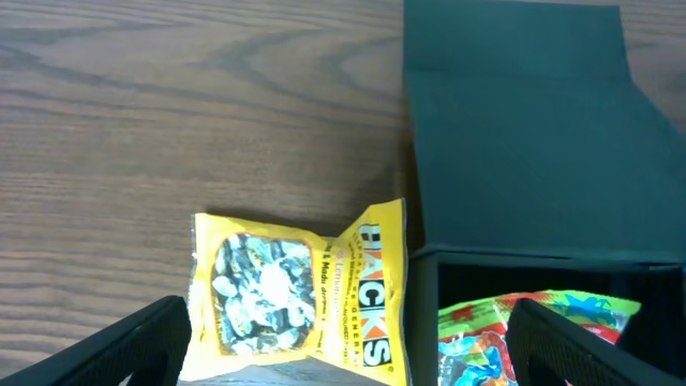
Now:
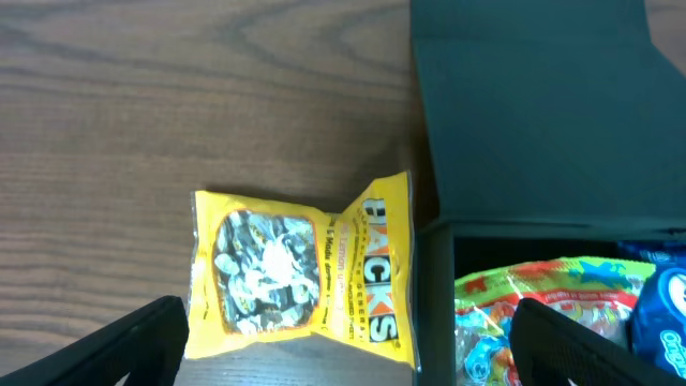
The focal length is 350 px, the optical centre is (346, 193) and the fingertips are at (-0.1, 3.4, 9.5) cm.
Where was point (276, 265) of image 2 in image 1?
[273, 287]
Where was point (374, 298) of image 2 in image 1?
[368, 322]
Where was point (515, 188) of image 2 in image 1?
[499, 219]
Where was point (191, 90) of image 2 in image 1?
[194, 115]
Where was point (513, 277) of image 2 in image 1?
[500, 306]
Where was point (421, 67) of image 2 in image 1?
[412, 98]
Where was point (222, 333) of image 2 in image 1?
[218, 355]
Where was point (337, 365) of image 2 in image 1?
out of view
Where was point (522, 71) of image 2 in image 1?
[508, 104]
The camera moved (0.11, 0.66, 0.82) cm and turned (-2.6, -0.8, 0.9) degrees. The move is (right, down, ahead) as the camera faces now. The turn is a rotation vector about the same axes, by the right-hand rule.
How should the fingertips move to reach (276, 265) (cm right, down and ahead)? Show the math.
Match in image 1: (273, 287)
Lens distortion: small
Corrected for the turn = (273, 287) rotated by (2.6, 0.8, -0.9) degrees = (280, 271)
Shift in y = 271 − 265 = 6 px, too small to triangulate
Estimated depth ≈ 22.6 cm
Right of the camera = (x − centre x) × depth / focal length = (276 − 346) × 22.6 / 350 = -4.5 cm
Down from the camera = (y − centre y) × depth / focal length = (265 − 193) × 22.6 / 350 = 4.6 cm
From the fingertips = (right, down, depth) − fingertips = (-4.5, 4.6, 22.6) − (-0.1, 3.4, 9.5) = (-4.4, 1.2, 13.1) cm
Would closing now pinch that exact spot? no
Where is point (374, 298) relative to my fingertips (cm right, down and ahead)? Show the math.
Match in image 1: (368, 322)
Lens distortion: small
Corrected for the turn = (368, 322) rotated by (2.6, 0.8, -0.9) degrees = (374, 304)
Shift in y = 304 − 298 = 6 px, too small to triangulate
Estimated depth ≈ 21.5 cm
Right of the camera = (x − centre x) × depth / focal length = (374 − 346) × 21.5 / 350 = 1.7 cm
Down from the camera = (y − centre y) × depth / focal length = (298 − 193) × 21.5 / 350 = 6.5 cm
From the fingertips = (right, down, depth) − fingertips = (1.7, 6.5, 21.5) − (-0.1, 3.4, 9.5) = (1.8, 3.1, 12.0) cm
Would closing now pinch that exact spot? no
